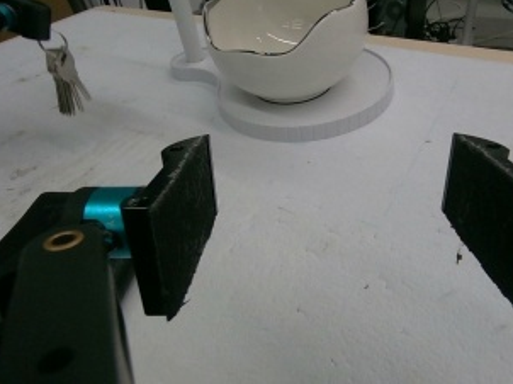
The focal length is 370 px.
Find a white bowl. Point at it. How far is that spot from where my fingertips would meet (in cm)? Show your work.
Where the fingertips would meet: pixel (329, 201), depth ~ 11.2 cm
White bowl: pixel (286, 22), depth ~ 34.6 cm
Ahead = object depth - fingertip depth = 34.6 - 11.2 = 23.4 cm
Right of the fingertips ~ -2.2 cm
Down from the fingertips ~ -15.4 cm
Total distance = sqrt(ahead**2 + right**2 + down**2) = sqrt(23.4**2 + (-2.2)**2 + (-15.4)**2) = 28.1 cm
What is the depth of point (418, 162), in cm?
26.8
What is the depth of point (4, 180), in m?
0.303
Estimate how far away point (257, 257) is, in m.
0.220
